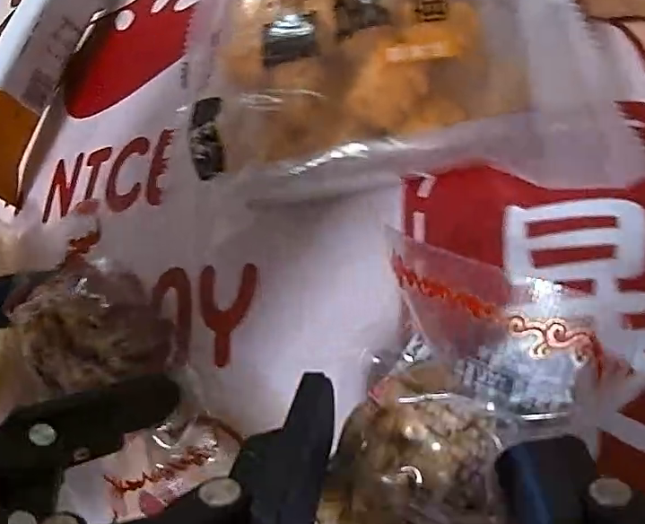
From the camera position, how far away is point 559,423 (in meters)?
0.101

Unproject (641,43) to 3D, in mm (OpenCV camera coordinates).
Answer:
(92, -65, 133)

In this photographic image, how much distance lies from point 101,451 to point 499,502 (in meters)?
0.104

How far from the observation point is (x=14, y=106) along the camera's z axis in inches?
8.98

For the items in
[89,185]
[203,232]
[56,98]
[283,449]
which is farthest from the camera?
[56,98]

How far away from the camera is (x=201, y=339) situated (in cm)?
17.2

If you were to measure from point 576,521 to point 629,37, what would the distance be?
13.6cm

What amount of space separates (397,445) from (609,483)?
0.140ft

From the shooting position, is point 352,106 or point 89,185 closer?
point 352,106

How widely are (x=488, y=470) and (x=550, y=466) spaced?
0.016m

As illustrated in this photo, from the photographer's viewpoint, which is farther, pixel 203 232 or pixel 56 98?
pixel 56 98

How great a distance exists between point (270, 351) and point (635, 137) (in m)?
0.115

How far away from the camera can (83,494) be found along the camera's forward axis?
18.0 centimetres

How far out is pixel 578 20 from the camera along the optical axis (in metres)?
0.119

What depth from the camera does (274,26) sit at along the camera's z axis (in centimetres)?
14.4

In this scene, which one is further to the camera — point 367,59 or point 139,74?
point 139,74

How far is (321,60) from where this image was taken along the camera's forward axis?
0.133 meters

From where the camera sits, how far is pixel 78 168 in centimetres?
23.2

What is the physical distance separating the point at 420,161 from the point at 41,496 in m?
0.124

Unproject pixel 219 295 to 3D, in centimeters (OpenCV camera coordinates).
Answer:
(-3.3, 1.1, 17.4)

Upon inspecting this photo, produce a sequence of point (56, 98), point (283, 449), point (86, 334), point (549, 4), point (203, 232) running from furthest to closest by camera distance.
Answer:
1. point (56, 98)
2. point (203, 232)
3. point (86, 334)
4. point (549, 4)
5. point (283, 449)

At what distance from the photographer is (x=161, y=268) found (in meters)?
0.189

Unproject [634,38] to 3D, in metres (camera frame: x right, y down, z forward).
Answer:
(0.091, -0.067, 0.134)
